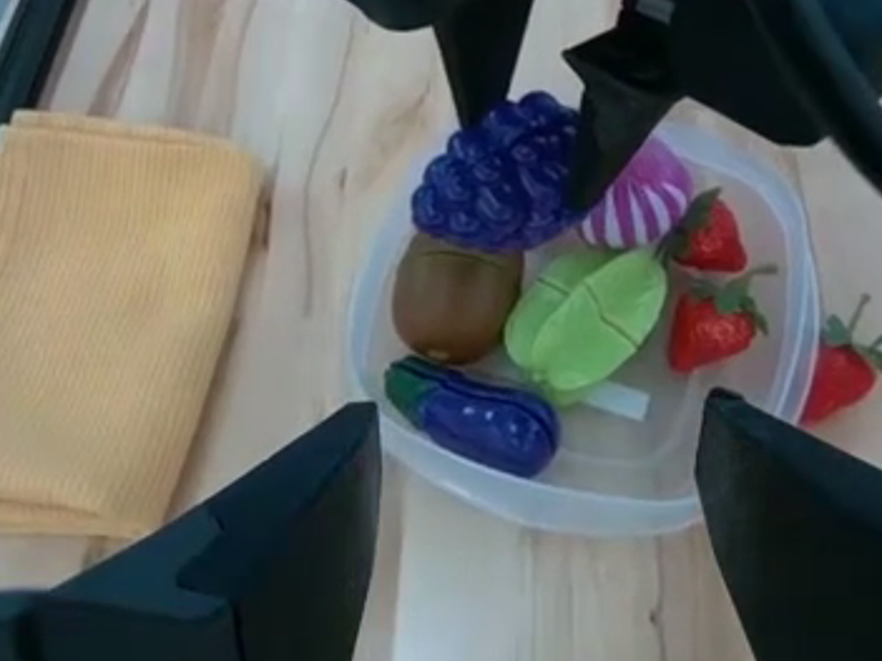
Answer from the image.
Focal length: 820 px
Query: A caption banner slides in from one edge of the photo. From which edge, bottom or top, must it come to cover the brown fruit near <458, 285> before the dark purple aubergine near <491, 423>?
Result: top
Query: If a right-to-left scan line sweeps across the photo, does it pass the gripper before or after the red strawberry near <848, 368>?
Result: after
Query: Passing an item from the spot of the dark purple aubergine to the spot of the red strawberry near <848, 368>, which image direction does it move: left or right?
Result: right
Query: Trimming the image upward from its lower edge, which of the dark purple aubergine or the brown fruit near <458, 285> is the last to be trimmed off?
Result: the brown fruit
